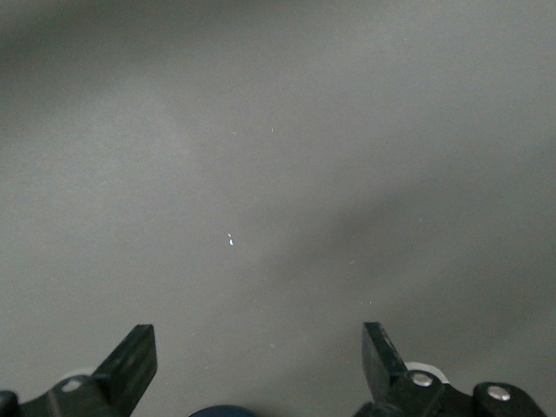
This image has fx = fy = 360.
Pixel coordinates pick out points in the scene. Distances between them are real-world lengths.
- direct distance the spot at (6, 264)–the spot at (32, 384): 155 mm.
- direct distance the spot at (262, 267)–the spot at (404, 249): 198 mm.
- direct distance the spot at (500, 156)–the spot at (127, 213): 508 mm.
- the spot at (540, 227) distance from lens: 514 mm.
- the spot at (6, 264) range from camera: 424 mm.
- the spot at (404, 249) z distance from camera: 489 mm.
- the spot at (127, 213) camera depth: 436 mm.
